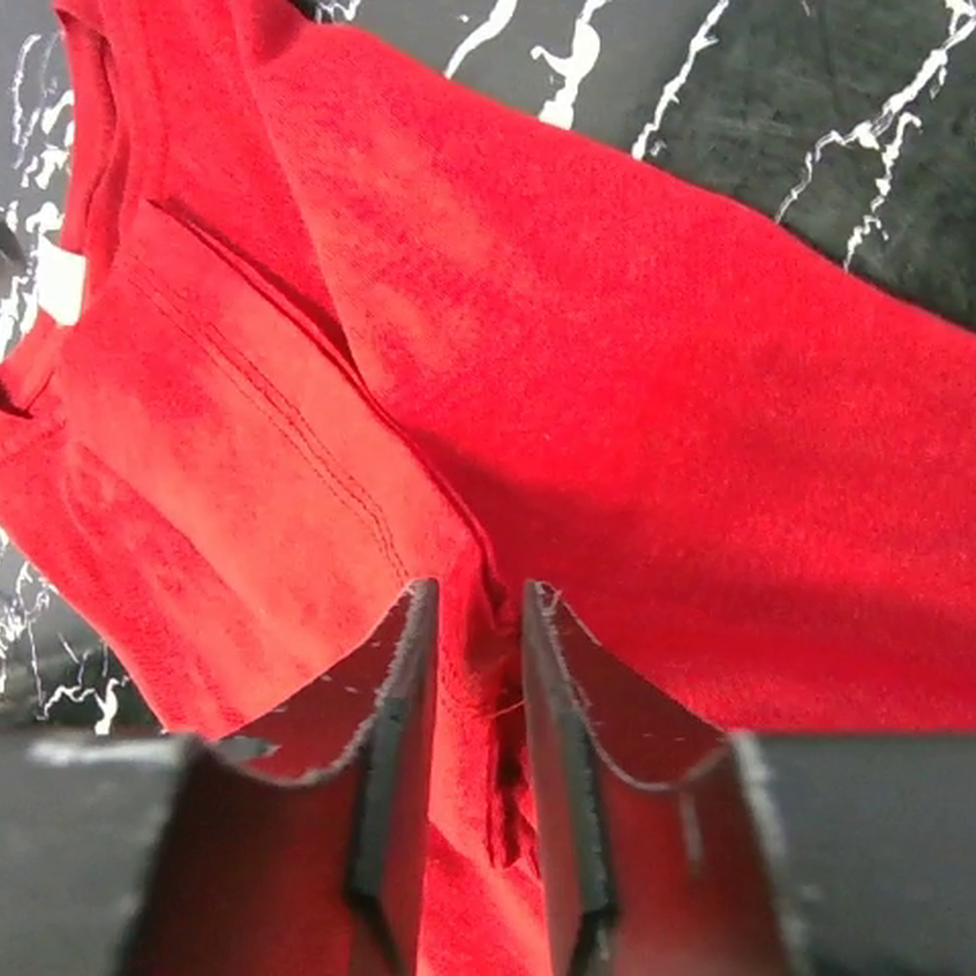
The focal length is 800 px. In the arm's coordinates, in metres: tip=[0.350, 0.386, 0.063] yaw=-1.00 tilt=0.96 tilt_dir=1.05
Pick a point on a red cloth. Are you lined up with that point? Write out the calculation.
Red cloth: pixel (405, 334)
Going straight down, the gripper lands at: (557, 578)
Gap right in the image ~ -0.037 m
Gap up in the image ~ 0.055 m
Image right, in the arm's axes = (cos(yaw), sin(yaw)) = (cos(-1.00), sin(-1.00)) = (0.540, -0.841)
Image up, in the arm's axes = (-sin(yaw), cos(yaw)) = (0.841, 0.540)
Move = gap right * image right + gap up * image up = -0.037 * (0.540, -0.841) + 0.055 * (0.841, 0.540) = (0.026, 0.061) m
Target = tip + move = (0.350, 0.386) + (0.026, 0.061) = (0.376, 0.447) m
Distance to move = sqrt(0.026**2 + 0.061**2) = 0.066 m
Lined up (within 0.02 m)? 0.066 >= 0.02, so no
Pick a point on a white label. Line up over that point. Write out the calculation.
White label: pixel (62, 269)
Going straight down, the gripper lands at: (557, 578)
Gap right in the image ~ -0.199 m
Gap up in the image ~ 0.093 m
Image right, in the arm's axes = (cos(yaw), sin(yaw)) = (cos(-1.00), sin(-1.00)) = (0.540, -0.841)
Image up, in the arm's axes = (-sin(yaw), cos(yaw)) = (0.841, 0.540)
Move = gap right * image right + gap up * image up = -0.199 * (0.540, -0.841) + 0.093 * (0.841, 0.540) = (-0.029, 0.218) m
Target = tip + move = (0.350, 0.386) + (-0.029, 0.218) = (0.321, 0.604) m
Distance to move = sqrt((-0.029)**2 + 0.218**2) = 0.220 m
Lined up already (within 0.02 m)? 0.220 >= 0.02, so no
